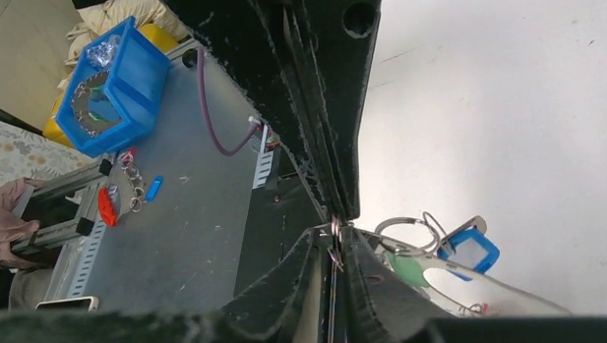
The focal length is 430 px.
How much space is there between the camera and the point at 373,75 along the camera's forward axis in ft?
1.842

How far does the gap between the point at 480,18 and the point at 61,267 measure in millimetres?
785

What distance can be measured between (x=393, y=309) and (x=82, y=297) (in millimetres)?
716

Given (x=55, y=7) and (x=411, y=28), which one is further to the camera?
(x=55, y=7)

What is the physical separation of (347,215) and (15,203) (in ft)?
3.245

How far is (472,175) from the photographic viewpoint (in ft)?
1.338

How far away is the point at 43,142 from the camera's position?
2368mm

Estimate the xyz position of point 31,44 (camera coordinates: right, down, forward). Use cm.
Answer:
(-152.6, -71.4, 252.8)

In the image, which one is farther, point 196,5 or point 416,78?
point 416,78

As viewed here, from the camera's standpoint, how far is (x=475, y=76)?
18.29 inches

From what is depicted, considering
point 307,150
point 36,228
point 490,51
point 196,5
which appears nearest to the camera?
point 196,5

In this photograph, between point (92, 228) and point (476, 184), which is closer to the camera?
point (476, 184)

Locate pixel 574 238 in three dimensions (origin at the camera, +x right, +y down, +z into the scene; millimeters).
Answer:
(221, 55, 327)

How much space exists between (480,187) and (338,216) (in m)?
0.292

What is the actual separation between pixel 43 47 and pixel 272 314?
300.5 centimetres

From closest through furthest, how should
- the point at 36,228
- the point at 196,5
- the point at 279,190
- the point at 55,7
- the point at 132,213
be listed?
the point at 196,5 < the point at 279,190 < the point at 132,213 < the point at 36,228 < the point at 55,7

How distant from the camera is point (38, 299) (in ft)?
2.848

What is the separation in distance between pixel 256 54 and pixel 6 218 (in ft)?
3.249

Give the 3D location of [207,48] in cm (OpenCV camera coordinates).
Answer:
(-2.2, -2.8, 10.0)

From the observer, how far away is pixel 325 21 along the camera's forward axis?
0.097 m

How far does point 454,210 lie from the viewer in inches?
15.76

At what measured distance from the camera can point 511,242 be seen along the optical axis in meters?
0.355

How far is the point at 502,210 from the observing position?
373 millimetres
